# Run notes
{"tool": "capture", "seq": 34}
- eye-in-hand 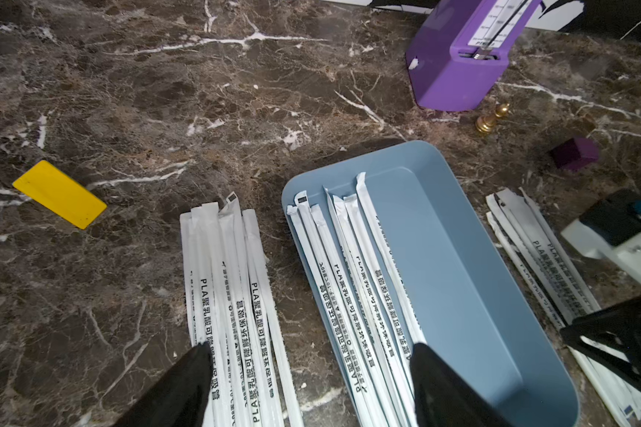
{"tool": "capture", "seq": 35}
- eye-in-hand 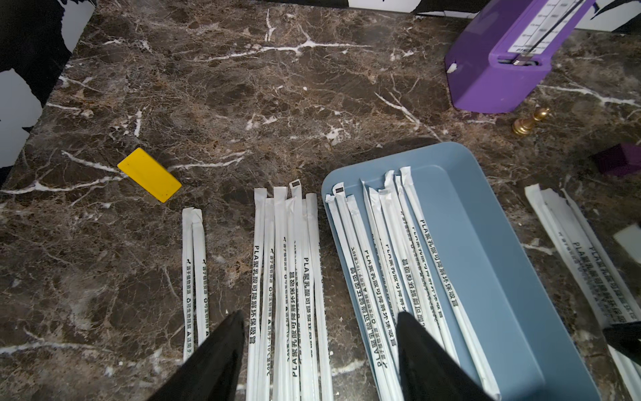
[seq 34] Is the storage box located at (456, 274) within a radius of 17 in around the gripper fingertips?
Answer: yep
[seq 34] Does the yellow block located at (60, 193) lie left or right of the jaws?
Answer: left
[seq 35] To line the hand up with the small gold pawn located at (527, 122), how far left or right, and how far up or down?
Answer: 11.7 in to the right, 1.2 in up
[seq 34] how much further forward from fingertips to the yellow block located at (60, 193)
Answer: 5.6 in
